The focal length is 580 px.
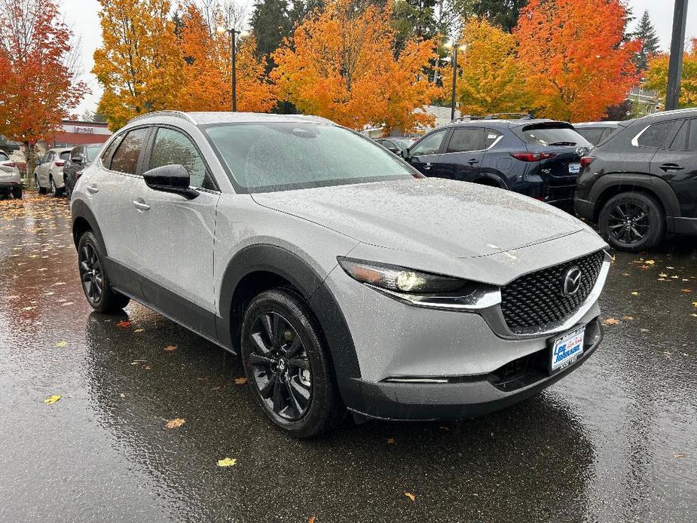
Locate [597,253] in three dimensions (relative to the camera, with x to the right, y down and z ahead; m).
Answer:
(1.42, -0.04, 3.33)

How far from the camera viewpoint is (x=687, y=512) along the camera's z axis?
2.57 m

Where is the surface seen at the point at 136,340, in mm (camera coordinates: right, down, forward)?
(-1767, 655, 4863)

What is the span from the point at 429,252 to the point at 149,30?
1007 inches

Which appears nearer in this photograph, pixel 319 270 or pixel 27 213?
pixel 319 270

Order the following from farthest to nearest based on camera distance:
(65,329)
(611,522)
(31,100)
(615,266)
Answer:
(31,100) → (615,266) → (65,329) → (611,522)

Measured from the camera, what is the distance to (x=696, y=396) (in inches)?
145

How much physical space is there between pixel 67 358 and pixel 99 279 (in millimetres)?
1052

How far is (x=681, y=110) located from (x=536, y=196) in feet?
7.09

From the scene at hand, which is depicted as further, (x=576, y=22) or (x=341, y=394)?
(x=576, y=22)

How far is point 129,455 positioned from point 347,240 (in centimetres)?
165

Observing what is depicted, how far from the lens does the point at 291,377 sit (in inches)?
124

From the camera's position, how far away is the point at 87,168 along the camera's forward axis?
5.61m

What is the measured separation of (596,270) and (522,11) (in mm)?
37438

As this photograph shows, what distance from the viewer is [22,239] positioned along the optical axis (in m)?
10.5

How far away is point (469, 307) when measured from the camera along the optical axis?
8.43 ft

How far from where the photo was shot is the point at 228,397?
379 cm

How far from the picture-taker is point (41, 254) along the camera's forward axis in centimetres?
891

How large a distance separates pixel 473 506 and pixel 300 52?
85.9ft

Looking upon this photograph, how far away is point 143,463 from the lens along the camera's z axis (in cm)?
303

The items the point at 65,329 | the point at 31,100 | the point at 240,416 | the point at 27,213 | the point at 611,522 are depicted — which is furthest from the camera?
the point at 31,100

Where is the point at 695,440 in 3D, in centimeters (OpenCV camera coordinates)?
(188, 97, 317)

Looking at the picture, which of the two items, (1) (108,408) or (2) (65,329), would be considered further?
(2) (65,329)
